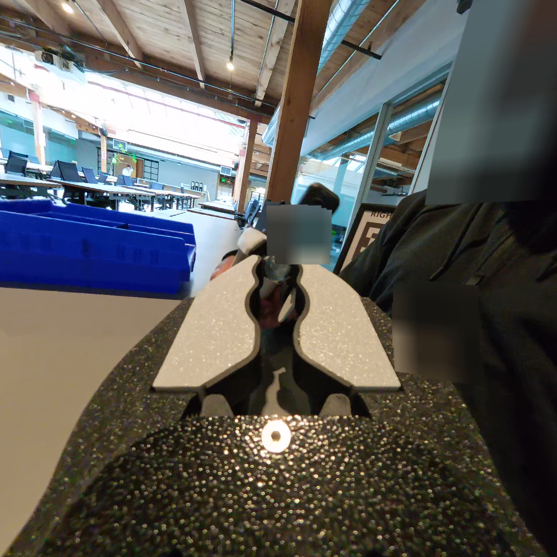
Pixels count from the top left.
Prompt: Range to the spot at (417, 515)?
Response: 1.6 in

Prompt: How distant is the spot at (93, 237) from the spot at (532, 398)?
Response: 19.9 in

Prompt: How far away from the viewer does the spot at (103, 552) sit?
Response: 1.4 in

